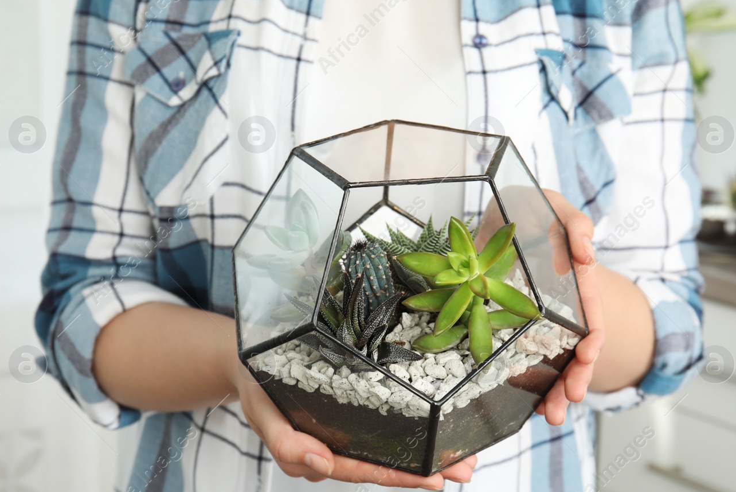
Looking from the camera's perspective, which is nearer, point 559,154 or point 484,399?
point 484,399

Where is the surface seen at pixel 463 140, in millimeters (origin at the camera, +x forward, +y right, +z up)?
(453, 63, 69)

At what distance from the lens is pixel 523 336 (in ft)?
1.26

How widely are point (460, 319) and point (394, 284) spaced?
0.05 m

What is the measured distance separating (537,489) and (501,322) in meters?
0.33

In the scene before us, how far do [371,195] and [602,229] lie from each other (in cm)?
29

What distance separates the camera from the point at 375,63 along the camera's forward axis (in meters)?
0.61

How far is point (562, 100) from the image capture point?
24.2 inches

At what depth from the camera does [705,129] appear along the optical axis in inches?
67.2

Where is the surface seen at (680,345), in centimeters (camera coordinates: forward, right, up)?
(62, 28, -9)

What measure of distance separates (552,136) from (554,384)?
10.0 inches

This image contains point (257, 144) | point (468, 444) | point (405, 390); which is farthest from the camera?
point (257, 144)

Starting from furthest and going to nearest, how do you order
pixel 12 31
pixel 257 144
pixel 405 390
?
1. pixel 12 31
2. pixel 257 144
3. pixel 405 390

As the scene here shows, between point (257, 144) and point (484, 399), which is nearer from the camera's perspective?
point (484, 399)

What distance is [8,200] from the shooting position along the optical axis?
1.19 metres

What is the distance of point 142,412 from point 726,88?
1.57 meters

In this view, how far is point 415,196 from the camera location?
497 mm

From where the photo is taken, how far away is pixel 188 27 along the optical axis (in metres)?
0.64

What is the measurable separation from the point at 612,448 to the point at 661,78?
1.00 metres

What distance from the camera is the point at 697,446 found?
1303 millimetres

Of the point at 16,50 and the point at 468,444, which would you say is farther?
the point at 16,50

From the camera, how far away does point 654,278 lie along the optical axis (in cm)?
65

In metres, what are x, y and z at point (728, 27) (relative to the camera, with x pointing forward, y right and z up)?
(1.46, 0.77, 0.47)
